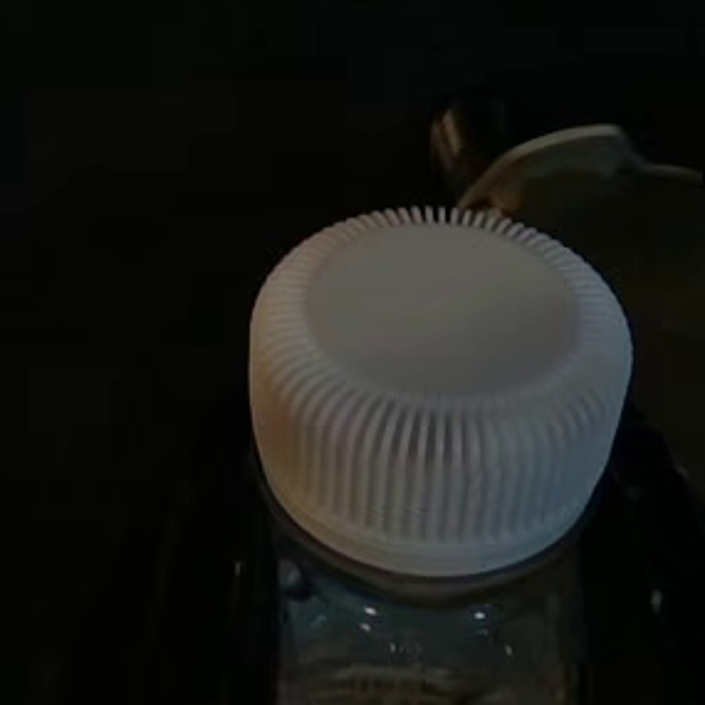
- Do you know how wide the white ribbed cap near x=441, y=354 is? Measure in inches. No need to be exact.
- About 1 inch
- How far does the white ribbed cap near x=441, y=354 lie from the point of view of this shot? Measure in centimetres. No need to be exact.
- About 7 centimetres
